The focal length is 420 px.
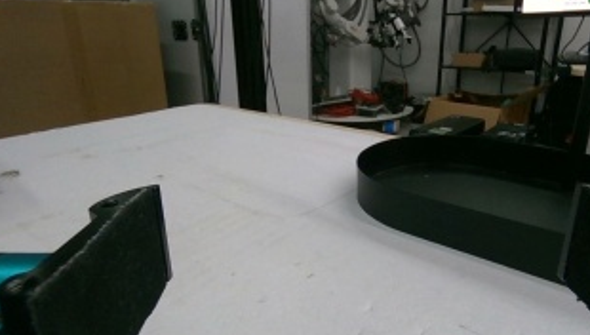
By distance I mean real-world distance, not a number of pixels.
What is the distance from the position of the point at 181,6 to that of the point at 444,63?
230.7 centimetres

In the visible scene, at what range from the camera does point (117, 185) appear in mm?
383

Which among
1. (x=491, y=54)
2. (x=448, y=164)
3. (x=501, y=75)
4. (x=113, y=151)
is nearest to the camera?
(x=448, y=164)

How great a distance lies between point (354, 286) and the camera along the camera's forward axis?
0.221 m

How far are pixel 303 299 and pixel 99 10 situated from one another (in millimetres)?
1977

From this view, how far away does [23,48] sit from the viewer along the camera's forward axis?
1720mm

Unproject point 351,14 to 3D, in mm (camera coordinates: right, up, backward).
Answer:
(439, 1182, -3222)

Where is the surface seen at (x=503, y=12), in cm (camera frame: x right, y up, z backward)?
(145.6, 108.2, -283.5)

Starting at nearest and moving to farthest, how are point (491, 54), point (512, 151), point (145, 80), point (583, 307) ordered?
point (583, 307) < point (512, 151) < point (145, 80) < point (491, 54)

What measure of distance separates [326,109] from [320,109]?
48 millimetres

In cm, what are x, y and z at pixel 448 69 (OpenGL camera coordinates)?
(135.5, 86.4, -360.8)

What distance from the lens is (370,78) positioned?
3611 mm

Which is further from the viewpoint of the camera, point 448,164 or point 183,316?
point 448,164

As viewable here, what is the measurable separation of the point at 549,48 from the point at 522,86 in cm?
36.0

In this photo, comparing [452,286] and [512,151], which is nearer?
[452,286]

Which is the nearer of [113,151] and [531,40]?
[113,151]

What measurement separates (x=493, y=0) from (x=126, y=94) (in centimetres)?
256.0

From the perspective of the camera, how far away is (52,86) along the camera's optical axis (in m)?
1.808

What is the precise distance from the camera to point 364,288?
21.8 cm

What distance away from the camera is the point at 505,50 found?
2.955 metres

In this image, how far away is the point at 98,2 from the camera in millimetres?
1835

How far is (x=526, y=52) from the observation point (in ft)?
9.431

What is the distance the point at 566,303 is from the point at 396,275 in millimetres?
85
